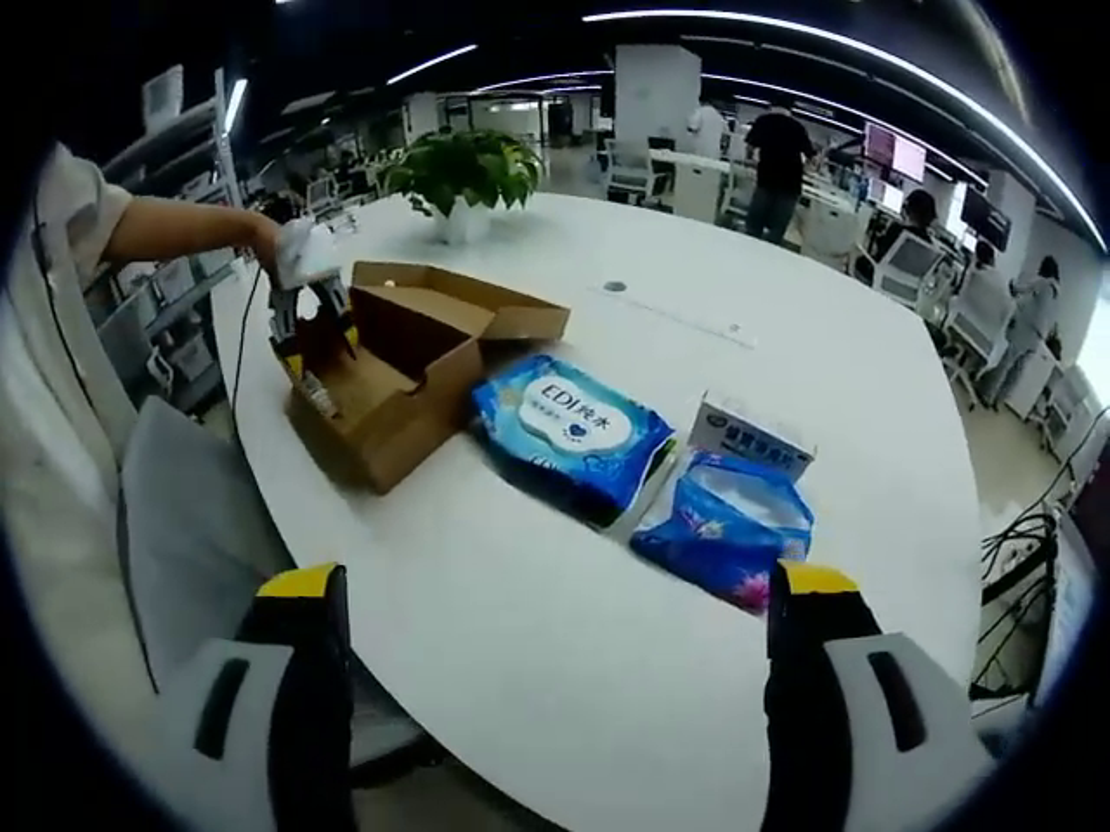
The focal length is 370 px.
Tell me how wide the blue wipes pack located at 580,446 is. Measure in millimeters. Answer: Roughly 124 millimeters.
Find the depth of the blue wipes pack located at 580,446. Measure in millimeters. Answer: 307 millimeters from the camera.
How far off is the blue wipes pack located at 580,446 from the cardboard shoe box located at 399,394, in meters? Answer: About 0.160 meters, straight-line.
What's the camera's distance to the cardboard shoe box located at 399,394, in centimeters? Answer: Approximately 29.2 centimeters.
